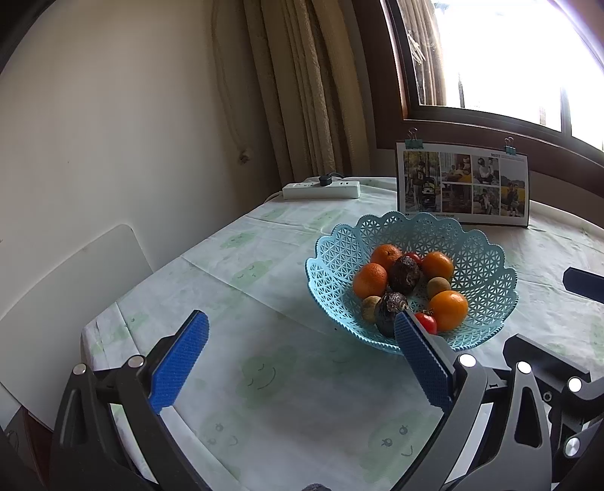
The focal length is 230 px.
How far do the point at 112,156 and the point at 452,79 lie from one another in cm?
232.2

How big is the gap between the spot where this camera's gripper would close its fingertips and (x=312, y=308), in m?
0.12

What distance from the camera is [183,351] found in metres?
0.08

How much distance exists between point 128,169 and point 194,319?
25.33 inches

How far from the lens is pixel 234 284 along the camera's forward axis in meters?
0.30

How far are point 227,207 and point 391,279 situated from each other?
0.70 meters

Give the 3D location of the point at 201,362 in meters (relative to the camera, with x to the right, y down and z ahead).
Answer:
(-0.098, 0.115, 0.196)

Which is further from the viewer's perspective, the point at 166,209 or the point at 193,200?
the point at 193,200

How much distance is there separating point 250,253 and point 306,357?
0.694 ft

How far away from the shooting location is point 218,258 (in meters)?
0.37

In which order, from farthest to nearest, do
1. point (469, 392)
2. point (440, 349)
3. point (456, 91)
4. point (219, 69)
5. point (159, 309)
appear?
point (456, 91), point (219, 69), point (159, 309), point (440, 349), point (469, 392)

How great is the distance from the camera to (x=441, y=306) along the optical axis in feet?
0.56

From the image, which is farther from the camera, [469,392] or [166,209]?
[166,209]

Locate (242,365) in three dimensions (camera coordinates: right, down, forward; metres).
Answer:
(-0.053, 0.110, 0.192)

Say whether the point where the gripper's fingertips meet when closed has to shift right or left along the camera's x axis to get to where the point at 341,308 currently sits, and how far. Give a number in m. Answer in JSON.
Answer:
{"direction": "right", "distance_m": 0.040}

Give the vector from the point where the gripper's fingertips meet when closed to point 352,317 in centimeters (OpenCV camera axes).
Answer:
(4.9, 3.0, 7.6)

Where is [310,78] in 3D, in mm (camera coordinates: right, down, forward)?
(34, -565, 624)

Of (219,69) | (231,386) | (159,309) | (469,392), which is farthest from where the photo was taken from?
(219,69)

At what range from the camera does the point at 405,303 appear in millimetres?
185

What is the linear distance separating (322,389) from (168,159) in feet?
2.33

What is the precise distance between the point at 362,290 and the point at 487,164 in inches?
13.53

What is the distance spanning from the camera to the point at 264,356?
19.9cm

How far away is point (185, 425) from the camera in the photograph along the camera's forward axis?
0.445 ft

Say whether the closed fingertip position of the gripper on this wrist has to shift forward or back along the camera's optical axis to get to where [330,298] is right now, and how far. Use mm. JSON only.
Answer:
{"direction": "forward", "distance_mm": 85}

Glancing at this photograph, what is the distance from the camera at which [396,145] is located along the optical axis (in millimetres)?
348

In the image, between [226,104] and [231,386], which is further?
[226,104]

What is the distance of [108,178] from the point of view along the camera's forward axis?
1.491ft
